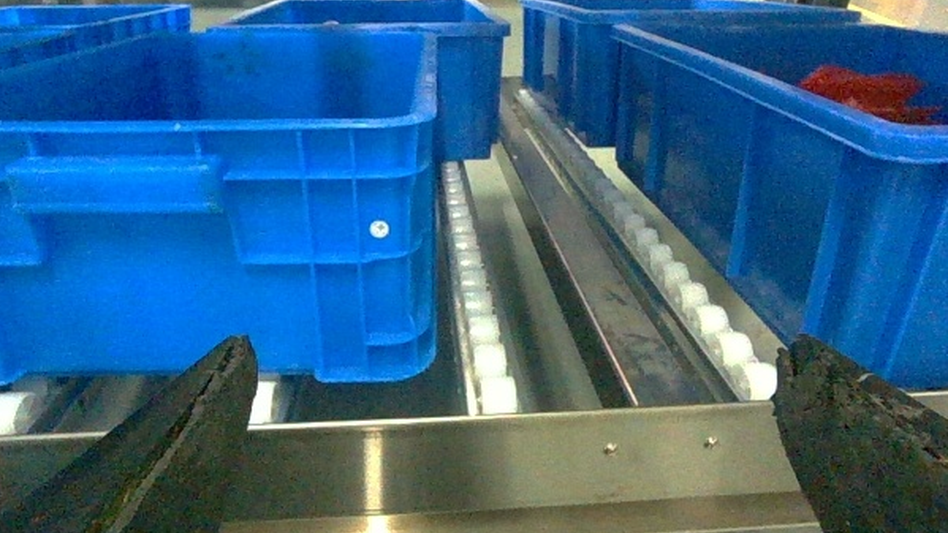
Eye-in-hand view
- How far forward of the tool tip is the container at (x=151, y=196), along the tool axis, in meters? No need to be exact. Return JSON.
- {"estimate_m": 0.20}
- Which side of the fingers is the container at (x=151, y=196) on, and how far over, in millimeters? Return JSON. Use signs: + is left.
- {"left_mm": 161}
